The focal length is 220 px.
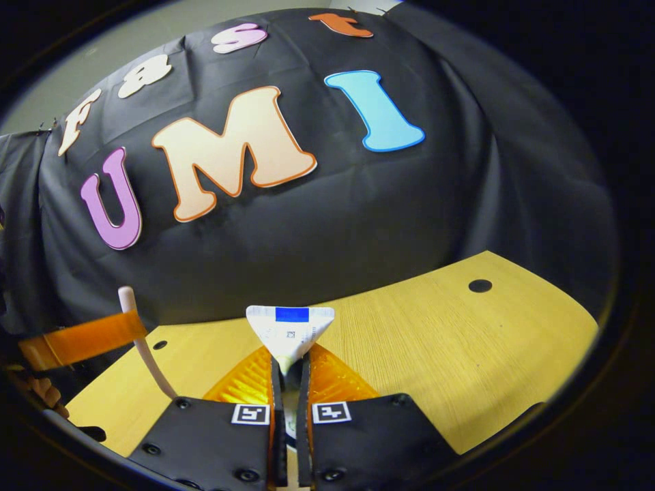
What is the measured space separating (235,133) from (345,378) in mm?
527

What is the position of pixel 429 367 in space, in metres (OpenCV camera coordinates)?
(0.155, 0.189, 0.241)

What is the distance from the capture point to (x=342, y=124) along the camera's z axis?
43.2 cm

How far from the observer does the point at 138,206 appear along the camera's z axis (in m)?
0.393

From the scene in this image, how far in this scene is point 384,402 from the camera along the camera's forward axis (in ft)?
0.208

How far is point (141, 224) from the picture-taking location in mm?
409

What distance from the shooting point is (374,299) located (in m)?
0.489

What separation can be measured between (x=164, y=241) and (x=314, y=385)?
0.551 m

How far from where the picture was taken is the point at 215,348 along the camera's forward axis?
406 millimetres

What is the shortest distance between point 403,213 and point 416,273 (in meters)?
0.180

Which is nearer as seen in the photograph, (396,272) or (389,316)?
(389,316)

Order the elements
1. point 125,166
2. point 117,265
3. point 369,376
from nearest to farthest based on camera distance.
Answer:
point 369,376 < point 125,166 < point 117,265

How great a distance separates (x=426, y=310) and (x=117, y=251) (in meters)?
0.806

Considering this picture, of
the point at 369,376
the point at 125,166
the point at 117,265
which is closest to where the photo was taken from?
the point at 369,376

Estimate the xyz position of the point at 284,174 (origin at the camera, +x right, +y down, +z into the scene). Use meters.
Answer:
(-0.088, -0.176, 0.445)

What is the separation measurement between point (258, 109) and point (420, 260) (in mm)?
572

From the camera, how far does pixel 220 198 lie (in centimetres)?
44.0

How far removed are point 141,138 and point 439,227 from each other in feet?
2.702

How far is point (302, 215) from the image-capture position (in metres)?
0.472

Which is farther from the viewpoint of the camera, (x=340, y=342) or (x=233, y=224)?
(x=233, y=224)

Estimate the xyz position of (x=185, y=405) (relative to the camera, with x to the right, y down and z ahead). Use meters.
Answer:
(-0.052, 0.073, 0.050)

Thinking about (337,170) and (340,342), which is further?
(337,170)

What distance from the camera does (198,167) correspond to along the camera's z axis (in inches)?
16.14
